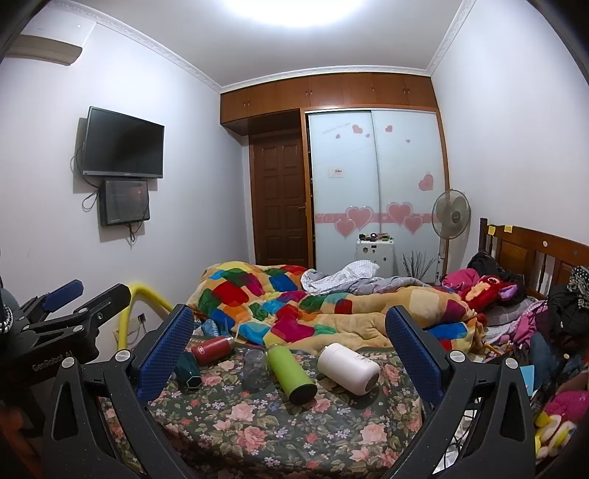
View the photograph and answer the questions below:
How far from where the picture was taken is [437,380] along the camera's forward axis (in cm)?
6.1

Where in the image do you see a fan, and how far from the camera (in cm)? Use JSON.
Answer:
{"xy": [451, 217], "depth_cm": 149.5}

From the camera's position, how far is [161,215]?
160.6cm

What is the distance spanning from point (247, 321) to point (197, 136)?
194.2 cm

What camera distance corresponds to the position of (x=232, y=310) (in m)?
0.938

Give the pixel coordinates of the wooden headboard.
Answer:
[534,254]

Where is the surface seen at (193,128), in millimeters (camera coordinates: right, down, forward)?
(-934, -1143, 1926)

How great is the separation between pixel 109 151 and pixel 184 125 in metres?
0.971

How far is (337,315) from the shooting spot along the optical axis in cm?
89.0

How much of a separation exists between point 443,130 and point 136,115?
2.839 m

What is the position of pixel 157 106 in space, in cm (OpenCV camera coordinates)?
(-106.3, -112.7, 139.4)

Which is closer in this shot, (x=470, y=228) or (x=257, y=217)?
(x=470, y=228)

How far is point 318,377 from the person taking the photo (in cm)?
47.5

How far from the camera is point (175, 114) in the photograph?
64.01 inches

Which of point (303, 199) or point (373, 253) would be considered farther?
point (303, 199)

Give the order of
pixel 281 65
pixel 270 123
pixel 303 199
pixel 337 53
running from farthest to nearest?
pixel 303 199 → pixel 270 123 → pixel 281 65 → pixel 337 53

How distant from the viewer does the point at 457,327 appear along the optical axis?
62.4 centimetres

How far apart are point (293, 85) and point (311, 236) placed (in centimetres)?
172.0

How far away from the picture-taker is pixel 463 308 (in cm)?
67.1
